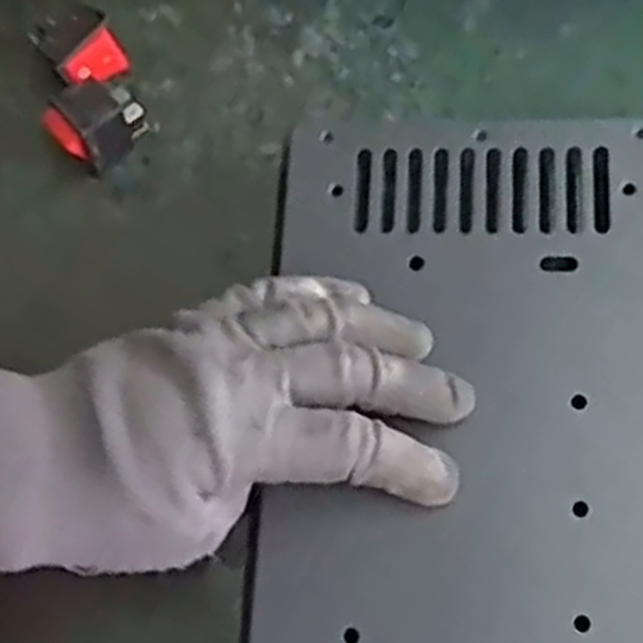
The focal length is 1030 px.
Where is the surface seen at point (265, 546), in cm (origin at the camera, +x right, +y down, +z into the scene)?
(-1.9, 7.7, 35.6)

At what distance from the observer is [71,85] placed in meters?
0.414

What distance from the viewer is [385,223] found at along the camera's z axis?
390mm

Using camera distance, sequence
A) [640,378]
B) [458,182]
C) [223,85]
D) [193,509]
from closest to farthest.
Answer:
[193,509] → [640,378] → [458,182] → [223,85]

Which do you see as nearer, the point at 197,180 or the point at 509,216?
the point at 509,216

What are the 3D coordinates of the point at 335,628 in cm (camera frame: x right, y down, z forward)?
(0.5, 10.2, 34.7)

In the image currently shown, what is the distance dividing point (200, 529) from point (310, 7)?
0.234 metres

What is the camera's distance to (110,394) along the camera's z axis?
1.051 feet

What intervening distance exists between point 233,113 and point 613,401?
195mm

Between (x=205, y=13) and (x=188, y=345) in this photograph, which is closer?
(x=188, y=345)

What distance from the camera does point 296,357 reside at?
335 mm

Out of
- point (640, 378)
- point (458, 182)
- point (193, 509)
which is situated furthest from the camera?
point (458, 182)

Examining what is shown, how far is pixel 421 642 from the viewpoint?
343 mm

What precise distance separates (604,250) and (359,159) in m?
0.100

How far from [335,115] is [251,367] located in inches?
5.32

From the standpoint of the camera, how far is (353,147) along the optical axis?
403mm

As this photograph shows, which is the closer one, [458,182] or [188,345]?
[188,345]

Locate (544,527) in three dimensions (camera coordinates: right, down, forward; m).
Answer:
(0.075, 0.069, 0.346)

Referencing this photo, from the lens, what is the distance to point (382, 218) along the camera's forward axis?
15.38 inches

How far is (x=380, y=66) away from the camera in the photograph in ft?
1.404

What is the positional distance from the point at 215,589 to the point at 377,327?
11.2 cm

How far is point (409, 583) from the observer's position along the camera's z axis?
348 millimetres

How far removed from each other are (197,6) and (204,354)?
0.192 m
